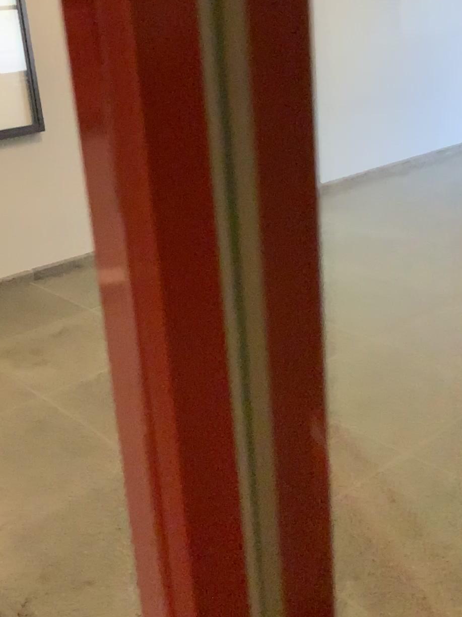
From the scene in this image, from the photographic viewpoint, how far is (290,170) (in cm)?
23

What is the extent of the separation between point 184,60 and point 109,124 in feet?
0.38

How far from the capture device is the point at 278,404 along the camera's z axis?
0.89 feet

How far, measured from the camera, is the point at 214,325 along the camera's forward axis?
25 centimetres

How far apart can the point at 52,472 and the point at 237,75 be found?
2803 millimetres

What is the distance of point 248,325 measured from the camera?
0.27 m

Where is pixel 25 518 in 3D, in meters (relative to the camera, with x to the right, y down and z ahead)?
(-0.66, 0.67, 2.64)

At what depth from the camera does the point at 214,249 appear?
249 mm

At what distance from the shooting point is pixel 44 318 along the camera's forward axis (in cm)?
426

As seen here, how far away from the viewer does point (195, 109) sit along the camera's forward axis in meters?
0.22

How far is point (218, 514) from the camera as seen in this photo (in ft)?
0.91

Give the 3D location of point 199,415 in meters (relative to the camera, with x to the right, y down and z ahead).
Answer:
(-0.01, 0.03, 0.26)

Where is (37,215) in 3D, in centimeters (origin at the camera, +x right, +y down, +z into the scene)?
(-116, -56, 479)

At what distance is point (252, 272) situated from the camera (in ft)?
0.85

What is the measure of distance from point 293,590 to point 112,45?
0.21 metres
